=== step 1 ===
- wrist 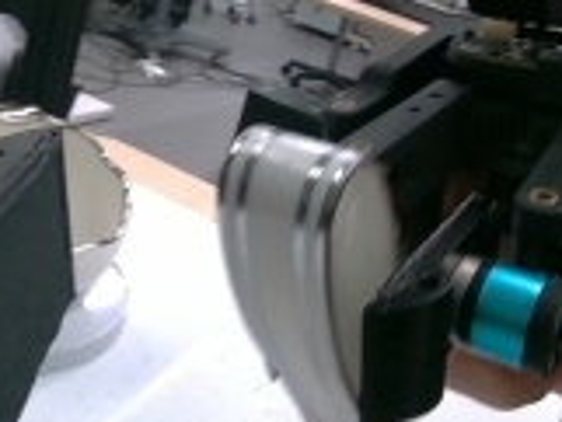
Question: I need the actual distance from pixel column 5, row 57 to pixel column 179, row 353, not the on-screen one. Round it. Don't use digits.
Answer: two hundred six centimetres

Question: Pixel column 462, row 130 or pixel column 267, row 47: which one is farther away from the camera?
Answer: pixel column 267, row 47

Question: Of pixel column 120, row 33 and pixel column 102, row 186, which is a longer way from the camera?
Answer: pixel column 120, row 33

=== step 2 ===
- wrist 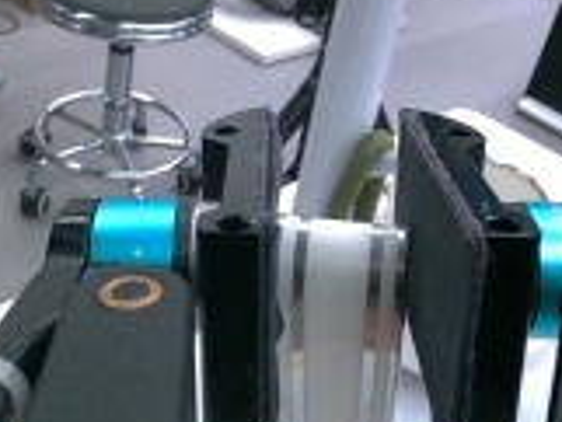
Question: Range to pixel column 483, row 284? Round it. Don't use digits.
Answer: eight centimetres

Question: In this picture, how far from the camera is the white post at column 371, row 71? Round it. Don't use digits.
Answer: twenty-two centimetres

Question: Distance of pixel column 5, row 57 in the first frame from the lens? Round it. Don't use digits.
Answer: two hundred thirty-one centimetres

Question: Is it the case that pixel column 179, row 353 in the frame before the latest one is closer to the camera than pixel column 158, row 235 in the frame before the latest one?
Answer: yes

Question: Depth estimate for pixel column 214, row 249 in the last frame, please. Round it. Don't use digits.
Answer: eight centimetres

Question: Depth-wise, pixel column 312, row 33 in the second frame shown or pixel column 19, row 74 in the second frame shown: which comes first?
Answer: pixel column 19, row 74 in the second frame shown

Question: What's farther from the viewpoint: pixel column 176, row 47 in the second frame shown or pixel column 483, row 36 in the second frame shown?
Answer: pixel column 483, row 36 in the second frame shown

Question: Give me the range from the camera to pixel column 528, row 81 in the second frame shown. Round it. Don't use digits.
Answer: two hundred forty-one centimetres

